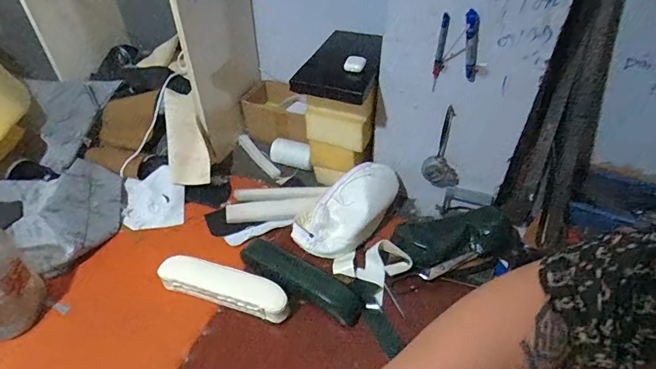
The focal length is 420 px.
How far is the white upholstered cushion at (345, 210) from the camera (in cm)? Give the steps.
Edges: (306, 251), (394, 170)
Physical size ≈ 28.5 cm
Apparent size = sqrt((394 - 306)^2 + (251 - 170)^2) = 120 px
Depth = focal length * physical size / apparent size = 420 * 28.5 / 120 = 99.8 cm
